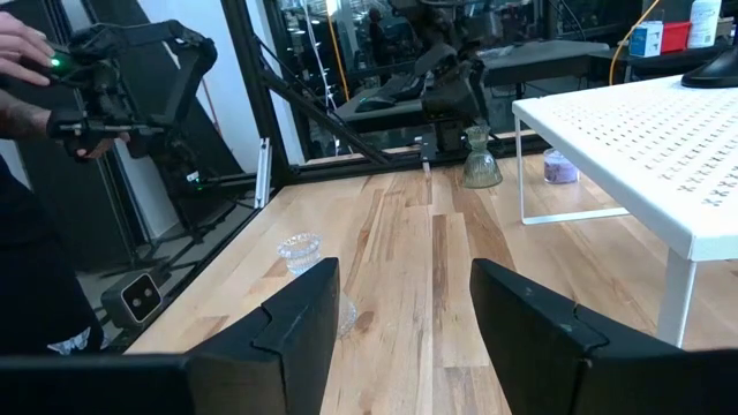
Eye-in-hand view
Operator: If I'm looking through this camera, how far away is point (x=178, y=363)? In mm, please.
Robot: ~35 mm
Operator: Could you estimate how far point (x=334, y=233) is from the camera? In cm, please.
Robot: ~55.5 cm
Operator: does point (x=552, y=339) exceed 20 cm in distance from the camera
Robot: no
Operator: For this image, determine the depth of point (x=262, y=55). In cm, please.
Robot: ~73.8 cm
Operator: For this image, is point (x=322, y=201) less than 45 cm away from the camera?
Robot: no
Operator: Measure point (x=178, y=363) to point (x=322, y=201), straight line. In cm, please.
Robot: ~66.0 cm
